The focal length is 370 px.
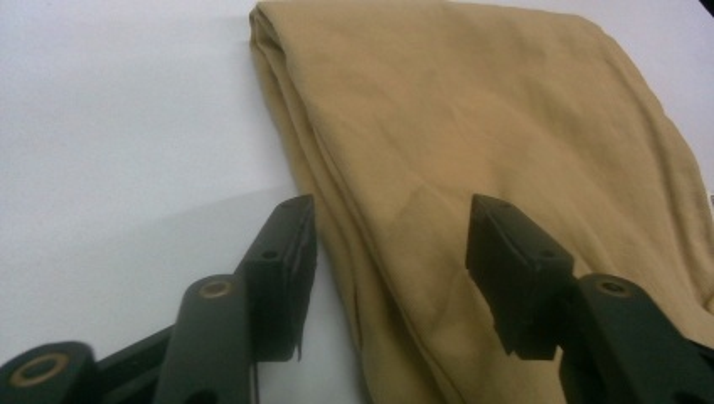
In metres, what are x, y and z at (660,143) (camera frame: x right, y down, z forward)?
(0.130, -0.025, 0.155)

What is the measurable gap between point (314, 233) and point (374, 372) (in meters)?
0.04

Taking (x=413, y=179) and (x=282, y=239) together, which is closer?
(x=282, y=239)

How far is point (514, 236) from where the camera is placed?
2.93 inches

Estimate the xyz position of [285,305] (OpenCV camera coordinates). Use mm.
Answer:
(-13, 19, 67)

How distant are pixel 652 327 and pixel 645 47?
303 mm

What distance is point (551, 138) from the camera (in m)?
0.15

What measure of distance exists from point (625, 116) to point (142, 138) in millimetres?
191

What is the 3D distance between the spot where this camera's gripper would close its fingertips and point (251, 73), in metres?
0.07

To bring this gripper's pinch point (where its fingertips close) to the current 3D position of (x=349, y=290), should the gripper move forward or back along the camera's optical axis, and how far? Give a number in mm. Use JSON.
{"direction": "back", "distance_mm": 22}

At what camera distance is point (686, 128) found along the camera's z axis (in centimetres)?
23.8

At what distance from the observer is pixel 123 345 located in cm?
8.3

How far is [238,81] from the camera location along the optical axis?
0.407 ft

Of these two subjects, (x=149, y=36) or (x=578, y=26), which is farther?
(x=578, y=26)

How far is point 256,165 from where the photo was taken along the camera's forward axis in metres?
0.11

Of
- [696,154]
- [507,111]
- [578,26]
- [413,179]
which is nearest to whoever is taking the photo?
[413,179]

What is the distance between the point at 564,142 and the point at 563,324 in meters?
0.10

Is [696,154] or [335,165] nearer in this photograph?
[335,165]

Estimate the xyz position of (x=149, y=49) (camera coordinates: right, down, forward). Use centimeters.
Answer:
(-6.7, -4.9, 11.7)

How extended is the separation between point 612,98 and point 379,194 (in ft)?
0.47

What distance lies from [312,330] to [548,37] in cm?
16.8

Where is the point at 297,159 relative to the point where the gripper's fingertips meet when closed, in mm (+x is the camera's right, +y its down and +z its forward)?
(-29, -21, 4)

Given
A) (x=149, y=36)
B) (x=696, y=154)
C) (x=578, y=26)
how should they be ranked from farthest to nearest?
(x=696, y=154)
(x=578, y=26)
(x=149, y=36)

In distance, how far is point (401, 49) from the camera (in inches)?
4.80

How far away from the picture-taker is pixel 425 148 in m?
0.10

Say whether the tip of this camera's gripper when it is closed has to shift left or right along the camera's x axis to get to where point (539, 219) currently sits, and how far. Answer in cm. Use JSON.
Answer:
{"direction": "right", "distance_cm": 4.3}

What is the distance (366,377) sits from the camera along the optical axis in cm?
9.2
